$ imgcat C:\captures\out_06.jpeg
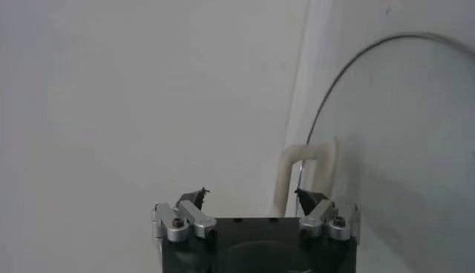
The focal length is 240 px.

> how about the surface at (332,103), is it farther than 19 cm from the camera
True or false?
True.
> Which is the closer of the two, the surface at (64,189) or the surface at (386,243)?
surface at (386,243)
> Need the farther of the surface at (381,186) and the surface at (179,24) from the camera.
surface at (179,24)
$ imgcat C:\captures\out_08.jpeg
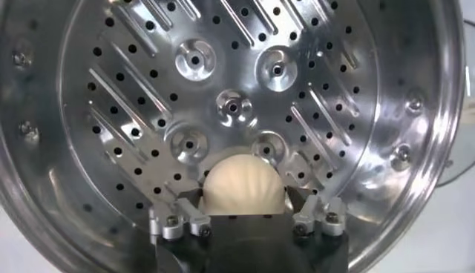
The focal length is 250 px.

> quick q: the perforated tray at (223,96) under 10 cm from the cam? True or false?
False.
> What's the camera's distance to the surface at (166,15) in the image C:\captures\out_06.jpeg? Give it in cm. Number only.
46.2
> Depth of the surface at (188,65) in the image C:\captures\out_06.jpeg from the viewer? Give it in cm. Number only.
48.2
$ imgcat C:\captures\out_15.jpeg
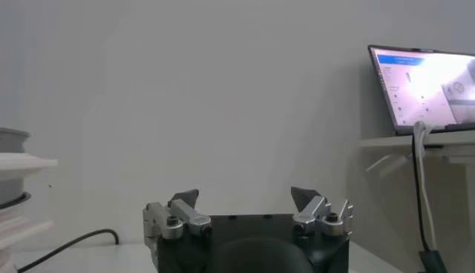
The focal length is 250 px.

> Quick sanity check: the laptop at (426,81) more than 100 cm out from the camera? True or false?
False.
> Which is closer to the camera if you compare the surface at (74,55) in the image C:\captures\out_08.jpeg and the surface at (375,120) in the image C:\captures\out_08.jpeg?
surface at (74,55) in the image C:\captures\out_08.jpeg
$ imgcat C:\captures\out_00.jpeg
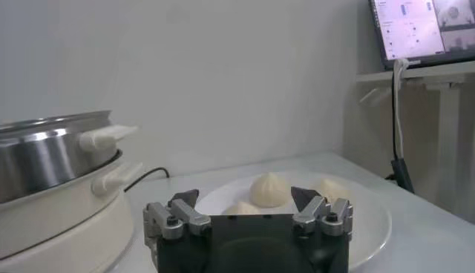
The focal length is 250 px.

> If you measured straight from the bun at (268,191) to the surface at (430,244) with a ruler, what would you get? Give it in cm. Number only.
25.2
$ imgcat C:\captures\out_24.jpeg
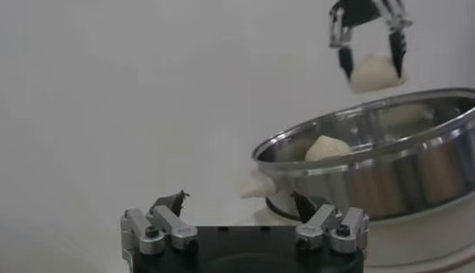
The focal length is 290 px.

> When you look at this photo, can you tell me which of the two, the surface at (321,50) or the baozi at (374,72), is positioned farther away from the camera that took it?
surface at (321,50)
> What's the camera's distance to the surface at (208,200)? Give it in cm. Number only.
71.2
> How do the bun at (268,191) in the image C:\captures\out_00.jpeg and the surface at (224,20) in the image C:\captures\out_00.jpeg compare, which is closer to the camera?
bun at (268,191) in the image C:\captures\out_00.jpeg
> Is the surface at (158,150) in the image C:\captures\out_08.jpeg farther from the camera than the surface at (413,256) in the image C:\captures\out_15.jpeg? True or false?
False.
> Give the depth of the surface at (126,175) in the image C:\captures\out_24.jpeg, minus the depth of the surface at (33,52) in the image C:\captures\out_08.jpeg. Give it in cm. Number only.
50.7
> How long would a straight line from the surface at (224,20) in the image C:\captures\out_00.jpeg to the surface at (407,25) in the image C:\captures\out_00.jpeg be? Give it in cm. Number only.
48.5
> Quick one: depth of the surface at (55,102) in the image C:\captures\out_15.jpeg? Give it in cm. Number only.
52.1
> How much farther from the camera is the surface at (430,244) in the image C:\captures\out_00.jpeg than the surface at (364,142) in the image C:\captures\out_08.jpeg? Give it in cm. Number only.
7.1
